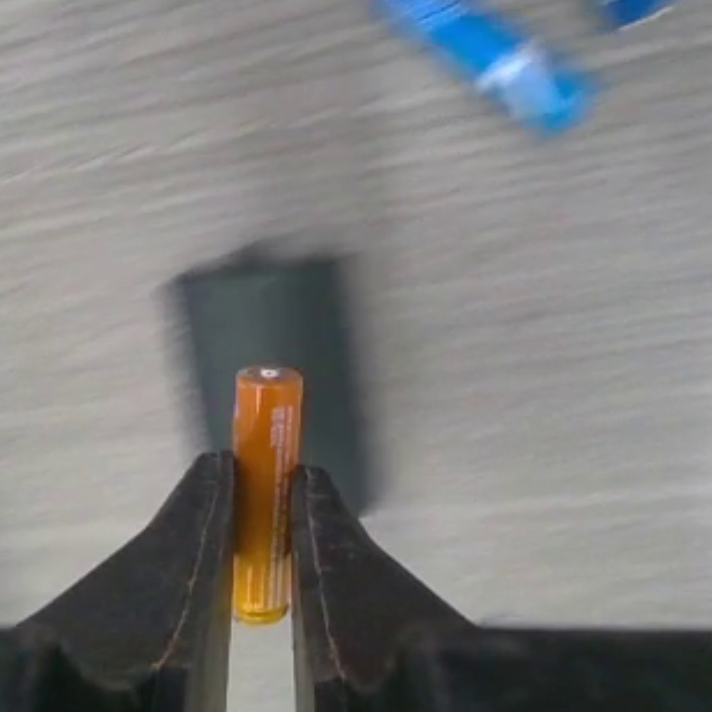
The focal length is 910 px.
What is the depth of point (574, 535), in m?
0.185
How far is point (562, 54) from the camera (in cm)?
16.4
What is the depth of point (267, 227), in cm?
18.6
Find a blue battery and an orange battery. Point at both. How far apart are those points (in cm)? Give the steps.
Blue battery: at (431, 8), depth ≈ 16.2 cm
Orange battery: at (267, 389), depth ≈ 13.6 cm
Gap across the image ≈ 7.4 cm
Depth gap = 16.2 - 13.6 = 2.6 cm
Straight-line distance = sqrt(gap across the image^2 + depth gap^2) = sqrt(7.4^2 + 2.6^2) = 7.8 cm
